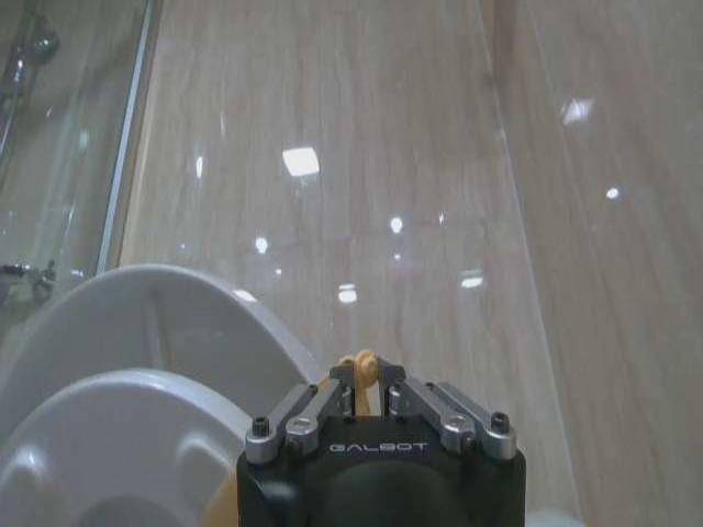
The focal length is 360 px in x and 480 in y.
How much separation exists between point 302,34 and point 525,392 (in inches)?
37.92

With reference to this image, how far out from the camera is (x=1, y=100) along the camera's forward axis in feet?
3.29

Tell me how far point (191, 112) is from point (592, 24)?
1023mm

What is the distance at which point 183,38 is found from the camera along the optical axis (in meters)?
1.18

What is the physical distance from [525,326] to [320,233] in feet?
1.61

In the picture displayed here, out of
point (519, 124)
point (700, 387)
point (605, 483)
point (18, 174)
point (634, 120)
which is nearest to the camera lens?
point (700, 387)

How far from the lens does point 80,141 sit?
3.289 ft

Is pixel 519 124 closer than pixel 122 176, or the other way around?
pixel 519 124

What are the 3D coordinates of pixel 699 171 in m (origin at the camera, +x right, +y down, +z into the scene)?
(0.328, -0.069, 0.332)

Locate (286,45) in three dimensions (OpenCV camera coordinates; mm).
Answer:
(-206, -518, 1090)

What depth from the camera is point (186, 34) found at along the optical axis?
3.888ft

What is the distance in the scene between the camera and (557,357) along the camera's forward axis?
67.1 centimetres

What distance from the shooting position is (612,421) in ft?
1.69

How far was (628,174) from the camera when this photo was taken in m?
0.43

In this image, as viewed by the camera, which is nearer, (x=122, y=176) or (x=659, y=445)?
(x=659, y=445)

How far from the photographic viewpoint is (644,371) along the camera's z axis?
0.43 metres

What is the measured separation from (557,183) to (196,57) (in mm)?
1090
